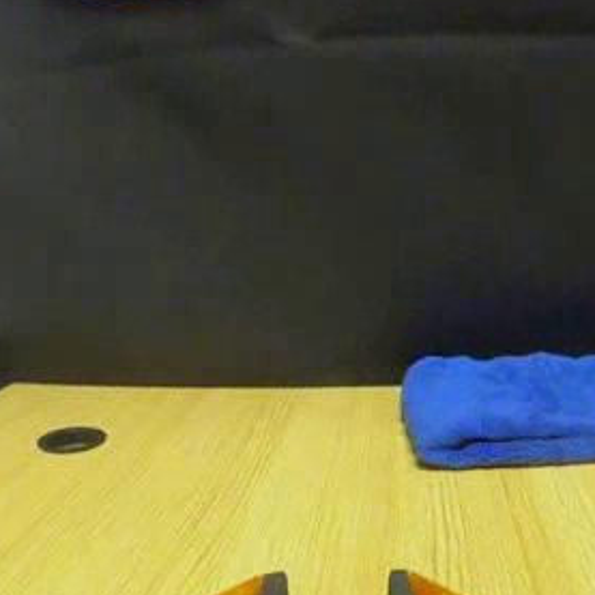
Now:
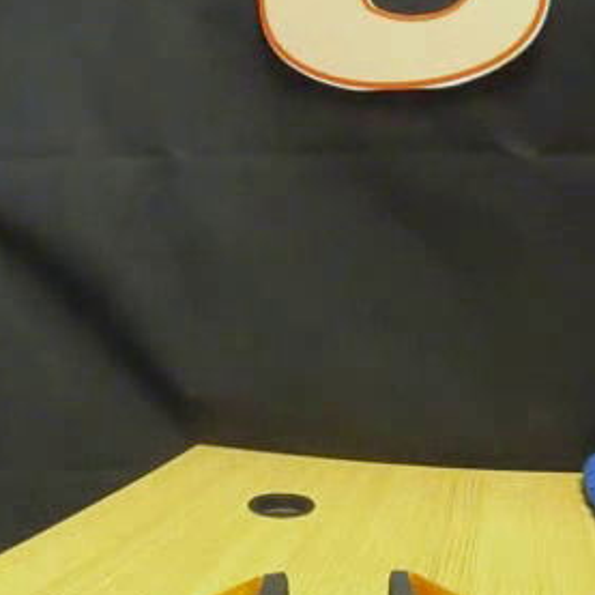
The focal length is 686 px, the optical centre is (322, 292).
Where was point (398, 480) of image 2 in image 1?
[202, 405]
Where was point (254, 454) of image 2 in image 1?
[60, 388]
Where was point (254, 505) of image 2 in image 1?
[44, 442]
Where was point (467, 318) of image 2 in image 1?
[253, 227]
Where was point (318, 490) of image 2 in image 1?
[115, 422]
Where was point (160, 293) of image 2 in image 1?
out of view
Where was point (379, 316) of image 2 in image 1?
[163, 233]
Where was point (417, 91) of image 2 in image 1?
out of view
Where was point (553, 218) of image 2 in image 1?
[333, 111]
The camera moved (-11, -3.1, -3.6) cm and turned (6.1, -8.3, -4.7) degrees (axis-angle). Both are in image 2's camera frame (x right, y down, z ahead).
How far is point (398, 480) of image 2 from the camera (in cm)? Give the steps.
Same point in image 1: (202, 405)
Lens distortion: too large to triangulate
Estimated depth ≈ 67.3 cm
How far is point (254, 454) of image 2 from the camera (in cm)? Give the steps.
Same point in image 1: (60, 388)
Lens distortion: too large to triangulate
Estimated depth ≈ 75.2 cm
